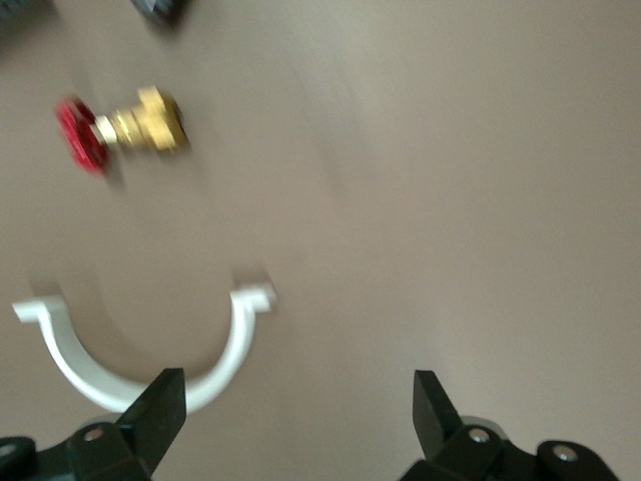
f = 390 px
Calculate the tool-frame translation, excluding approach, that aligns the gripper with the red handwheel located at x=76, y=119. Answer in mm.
It's 156 mm left and 138 mm up.
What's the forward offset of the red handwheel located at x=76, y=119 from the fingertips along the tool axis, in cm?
I'd say 10.7 cm.
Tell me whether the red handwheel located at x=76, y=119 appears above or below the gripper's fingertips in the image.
The red handwheel located at x=76, y=119 appears above the gripper's fingertips in the image.
